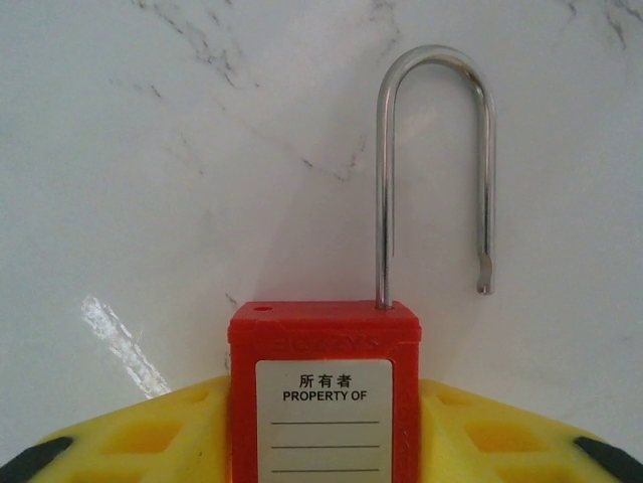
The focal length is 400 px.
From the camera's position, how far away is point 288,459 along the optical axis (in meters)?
0.080

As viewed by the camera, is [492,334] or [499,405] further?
[492,334]

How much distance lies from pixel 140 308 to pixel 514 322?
3.68 inches

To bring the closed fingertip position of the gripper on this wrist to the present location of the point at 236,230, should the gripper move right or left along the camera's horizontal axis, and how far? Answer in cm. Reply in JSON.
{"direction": "left", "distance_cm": 2.1}

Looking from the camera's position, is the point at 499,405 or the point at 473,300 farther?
the point at 473,300

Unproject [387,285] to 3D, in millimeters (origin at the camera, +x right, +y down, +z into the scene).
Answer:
(16, 10, 97)

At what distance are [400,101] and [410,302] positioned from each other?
0.161ft

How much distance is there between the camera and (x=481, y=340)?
0.327 ft

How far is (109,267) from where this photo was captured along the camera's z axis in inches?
3.77

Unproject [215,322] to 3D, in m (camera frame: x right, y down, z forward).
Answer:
(-0.026, 0.019, 0.097)

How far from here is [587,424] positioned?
102 mm

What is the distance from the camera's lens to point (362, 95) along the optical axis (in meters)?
0.094

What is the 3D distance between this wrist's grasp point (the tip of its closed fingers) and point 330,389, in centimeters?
1.6

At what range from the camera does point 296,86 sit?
94 millimetres

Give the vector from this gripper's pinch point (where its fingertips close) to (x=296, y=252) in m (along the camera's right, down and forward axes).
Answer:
(-0.007, -0.034, 0.004)

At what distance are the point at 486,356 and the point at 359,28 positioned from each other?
0.086 meters

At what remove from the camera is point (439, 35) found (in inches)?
3.69

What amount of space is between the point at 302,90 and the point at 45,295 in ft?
0.262

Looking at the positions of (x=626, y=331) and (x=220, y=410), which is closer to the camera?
(x=220, y=410)

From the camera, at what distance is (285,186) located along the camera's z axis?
0.313 feet

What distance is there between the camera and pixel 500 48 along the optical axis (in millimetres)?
94

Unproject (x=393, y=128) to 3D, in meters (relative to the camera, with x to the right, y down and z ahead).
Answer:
(0.017, -0.028, 0.095)

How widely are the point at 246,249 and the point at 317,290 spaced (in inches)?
0.79

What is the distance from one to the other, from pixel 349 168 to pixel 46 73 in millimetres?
75
